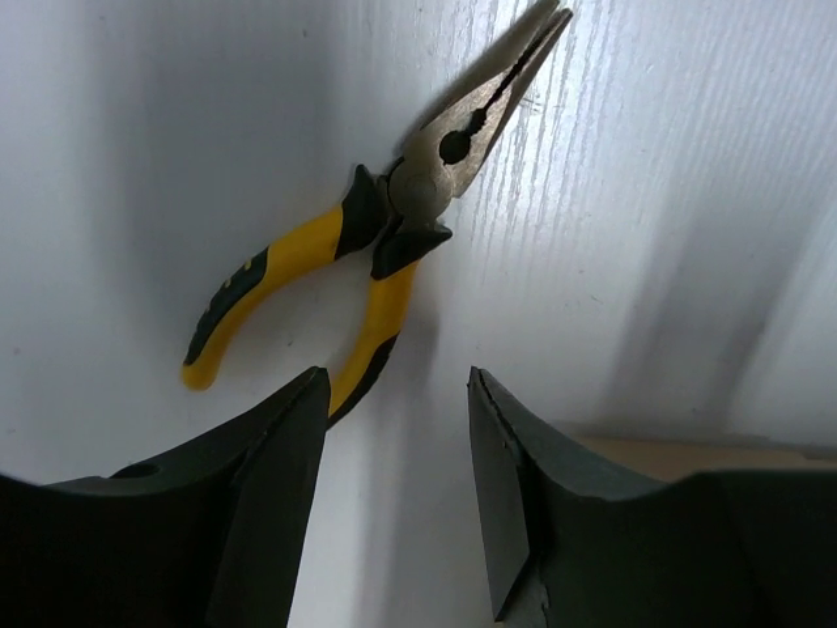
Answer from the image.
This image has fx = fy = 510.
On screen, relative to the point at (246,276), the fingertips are lower.
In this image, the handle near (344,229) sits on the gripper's left.
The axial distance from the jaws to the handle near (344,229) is 3 centimeters.
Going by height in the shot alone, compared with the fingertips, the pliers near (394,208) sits higher.
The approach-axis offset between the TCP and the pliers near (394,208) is 4 centimeters.
